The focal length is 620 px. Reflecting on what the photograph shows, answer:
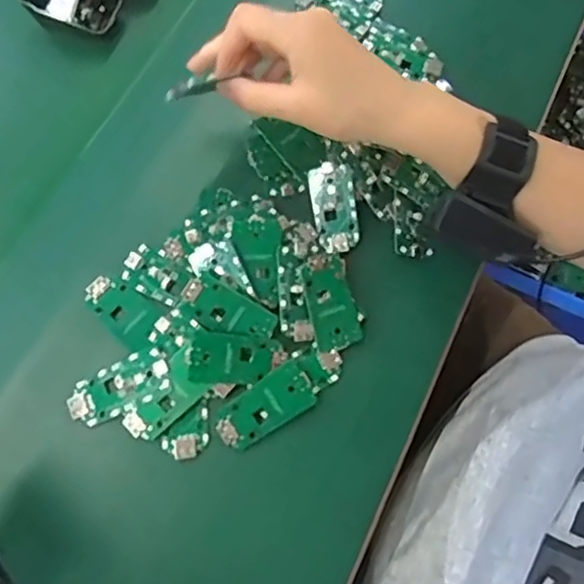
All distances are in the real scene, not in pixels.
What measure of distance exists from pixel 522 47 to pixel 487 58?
5.9cm

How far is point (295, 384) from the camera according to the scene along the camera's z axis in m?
0.42

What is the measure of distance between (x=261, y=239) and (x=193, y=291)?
56 mm

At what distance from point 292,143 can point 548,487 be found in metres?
0.27

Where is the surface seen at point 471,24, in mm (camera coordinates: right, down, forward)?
(287, -429, 930)

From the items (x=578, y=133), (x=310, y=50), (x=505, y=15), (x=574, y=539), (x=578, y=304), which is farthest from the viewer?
(x=505, y=15)

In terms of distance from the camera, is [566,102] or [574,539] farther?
[566,102]

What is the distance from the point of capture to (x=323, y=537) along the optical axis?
43.1 cm

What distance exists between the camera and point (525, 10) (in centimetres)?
89.4

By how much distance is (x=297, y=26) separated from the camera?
0.34 meters

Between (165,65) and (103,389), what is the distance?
252 mm

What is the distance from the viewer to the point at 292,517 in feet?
1.40

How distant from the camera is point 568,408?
15.40 inches

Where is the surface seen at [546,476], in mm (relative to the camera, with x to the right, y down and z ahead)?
(147, 105, 368)

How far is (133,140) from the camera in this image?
50.5cm

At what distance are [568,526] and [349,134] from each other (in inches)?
9.37

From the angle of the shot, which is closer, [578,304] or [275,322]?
[275,322]

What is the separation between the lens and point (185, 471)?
0.41 metres

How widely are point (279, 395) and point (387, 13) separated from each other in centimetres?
76.9

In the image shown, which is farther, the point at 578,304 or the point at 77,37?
the point at 578,304

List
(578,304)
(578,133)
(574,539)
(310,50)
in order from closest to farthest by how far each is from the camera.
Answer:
(574,539) → (310,50) → (578,304) → (578,133)

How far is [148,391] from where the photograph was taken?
41.5 cm

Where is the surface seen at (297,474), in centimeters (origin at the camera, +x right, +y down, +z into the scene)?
(0.5, 11.6, 42.6)
